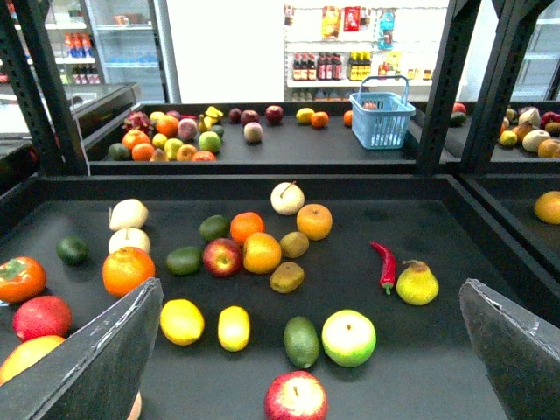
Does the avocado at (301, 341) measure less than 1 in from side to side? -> no
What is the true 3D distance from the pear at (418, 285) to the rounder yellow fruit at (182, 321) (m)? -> about 0.425 m
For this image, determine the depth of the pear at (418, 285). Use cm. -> about 64.4 cm
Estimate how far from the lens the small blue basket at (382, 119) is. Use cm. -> about 140.1 cm
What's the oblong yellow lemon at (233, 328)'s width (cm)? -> about 5.4 cm
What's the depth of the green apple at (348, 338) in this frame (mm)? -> about 529 mm
